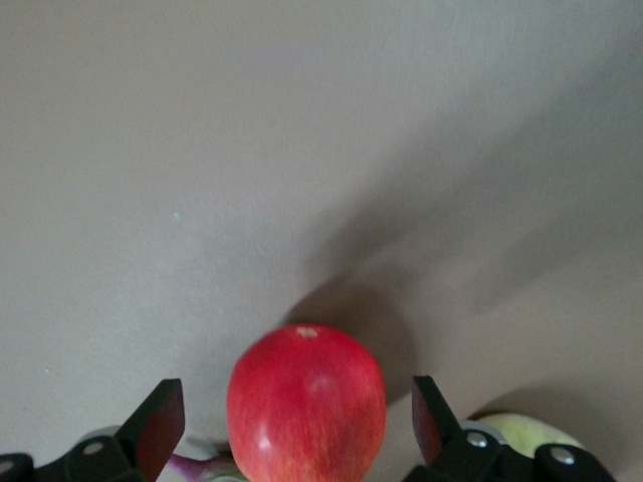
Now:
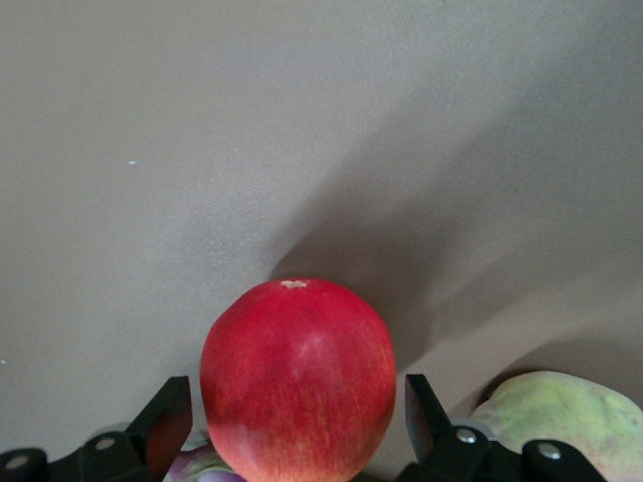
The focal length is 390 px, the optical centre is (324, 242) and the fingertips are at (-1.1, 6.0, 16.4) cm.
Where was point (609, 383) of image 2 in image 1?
[566, 428]
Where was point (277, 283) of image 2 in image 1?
[294, 331]
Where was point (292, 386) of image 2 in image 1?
[303, 418]
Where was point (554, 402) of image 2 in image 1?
[515, 442]
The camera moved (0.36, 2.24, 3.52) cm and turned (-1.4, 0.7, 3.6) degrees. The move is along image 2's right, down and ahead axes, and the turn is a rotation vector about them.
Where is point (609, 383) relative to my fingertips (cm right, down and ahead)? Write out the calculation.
In image 1: (566, 428)
Lens distortion: small
With the camera's turn undone = (566, 428) rotated by (1.4, -0.7, -3.6) degrees = (568, 400)
Disparity in x = 568 - 609 = -41 px
Pixels from centre = 568 - 324 = 244 px
Depth = (focal length × move right - pixels from centre × move ahead) / disparity = (390 × 0.36 - 244 × 3.52) / (-41) = (140.4 - 858.88) / (-41) = -718.48 / (-41) = 17.5 cm
Right of the camera ≈ 13.0 cm
Down from the camera ≈ 6.4 cm
From the fingertips = (right, down, depth) - fingertips = (13.0, 6.4, 17.5) - (-1.1, 6.0, 16.4) = (14.1, 0.4, 1.1) cm
Between the fingers? no
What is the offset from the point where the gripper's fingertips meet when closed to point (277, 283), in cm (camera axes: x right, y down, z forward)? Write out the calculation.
In image 1: (294, 331)
Lens distortion: small
With the camera's turn undone = (294, 331) rotated by (1.4, -0.7, -3.6) degrees = (295, 323)
Disparity in y = 323 - 283 = 40 px
Pixels from centre = 323 - 242 = 81 px
Depth = (focal length × move down - pixels from centre × move ahead) / disparity = (390 × 2.24 - 81 × 3.52) / 40 = (873.6 - 285.12) / 40 = 588.48 / 40 = 14.7 cm
Right of the camera = (x - centre x) × depth / focal length = (277 - 324) × 14.7 / 390 = -1.8 cm
Down from the camera = (y - centre y) × depth / focal length = (283 - 242) × 14.7 / 390 = 1.5 cm
From the fingertips = (right, down, depth) - fingertips = (-1.8, 1.5, 14.7) - (-1.1, 6.0, 16.4) = (-0.7, -4.5, -1.7) cm
Between the fingers? no
